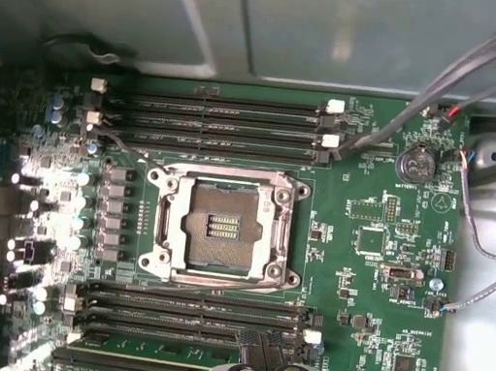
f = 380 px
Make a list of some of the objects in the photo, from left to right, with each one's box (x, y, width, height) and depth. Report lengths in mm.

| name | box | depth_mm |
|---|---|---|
| black RAM slot | [83, 321, 155, 28] | 246 |
| black RAM slot | [85, 292, 217, 37] | 244 |
| metal CPU socket | [139, 164, 172, 127] | 241 |

